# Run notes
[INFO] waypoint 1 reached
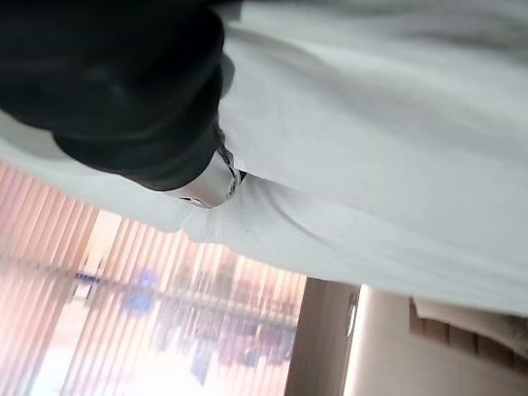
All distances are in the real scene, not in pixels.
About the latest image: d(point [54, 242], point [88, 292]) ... 0.35 m
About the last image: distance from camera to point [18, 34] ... 0.10 m
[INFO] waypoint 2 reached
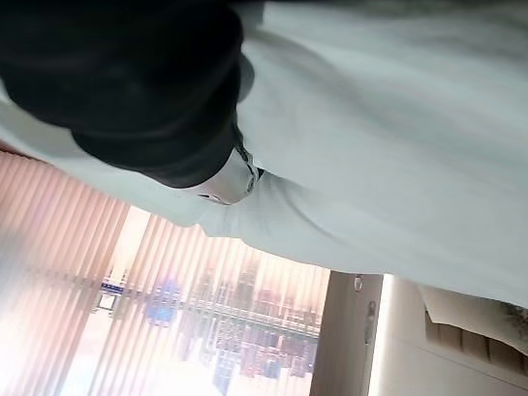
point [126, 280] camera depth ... 1.88 m
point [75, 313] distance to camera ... 1.79 m
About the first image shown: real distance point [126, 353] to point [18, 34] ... 2.03 m
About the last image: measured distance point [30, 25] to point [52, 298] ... 2.16 m
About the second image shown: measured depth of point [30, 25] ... 0.10 m
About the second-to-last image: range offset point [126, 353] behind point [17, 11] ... 1.63 m
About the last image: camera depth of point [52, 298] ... 1.79 m
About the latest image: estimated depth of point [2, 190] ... 1.84 m
